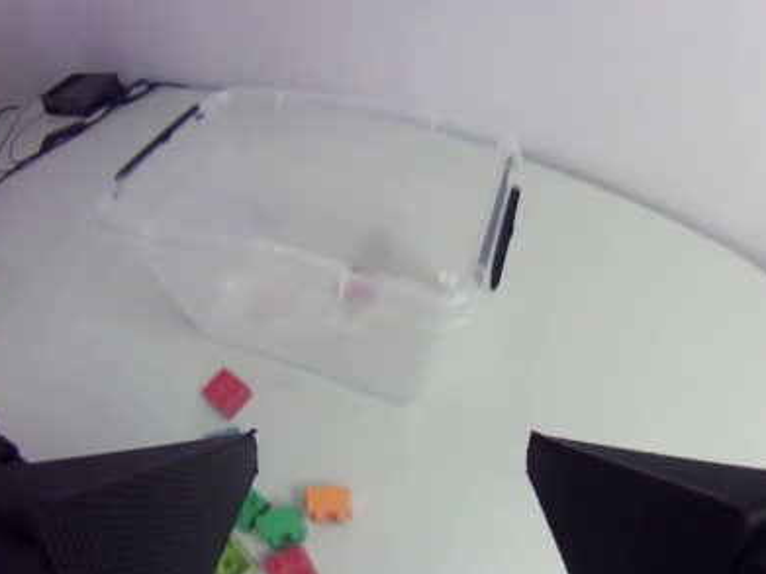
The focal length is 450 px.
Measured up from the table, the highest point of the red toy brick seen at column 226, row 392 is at 0.9 inches.
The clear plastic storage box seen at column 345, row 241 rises 7.0 inches from the table.
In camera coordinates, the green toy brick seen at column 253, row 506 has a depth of 12.1 inches.
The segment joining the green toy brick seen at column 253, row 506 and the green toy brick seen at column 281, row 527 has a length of 1.3 inches.
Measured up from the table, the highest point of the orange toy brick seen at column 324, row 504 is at 1.2 inches.
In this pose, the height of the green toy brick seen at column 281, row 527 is 1.2 inches.
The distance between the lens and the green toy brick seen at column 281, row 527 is 11.4 inches.
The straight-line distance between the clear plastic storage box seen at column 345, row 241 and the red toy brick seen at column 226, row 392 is 7.5 inches.
